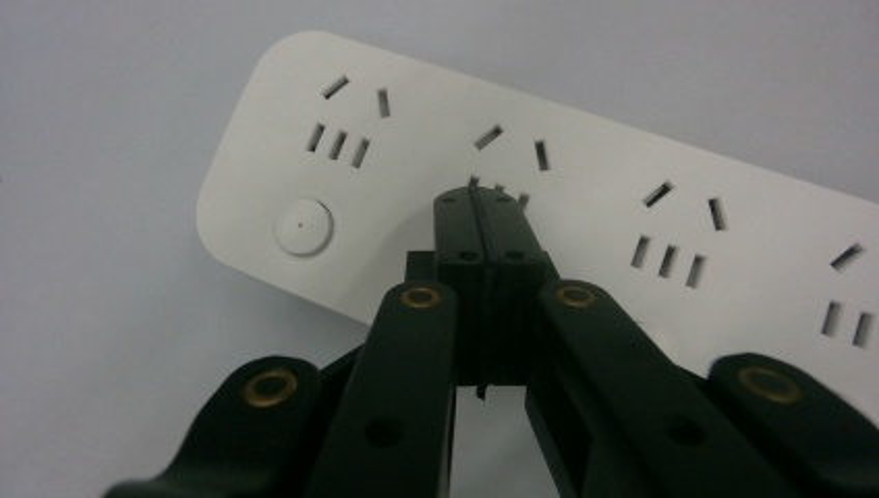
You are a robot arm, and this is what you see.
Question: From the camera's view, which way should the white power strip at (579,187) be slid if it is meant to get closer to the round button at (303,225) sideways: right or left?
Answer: left

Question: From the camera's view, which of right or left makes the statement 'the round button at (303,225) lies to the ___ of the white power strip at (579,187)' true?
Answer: left

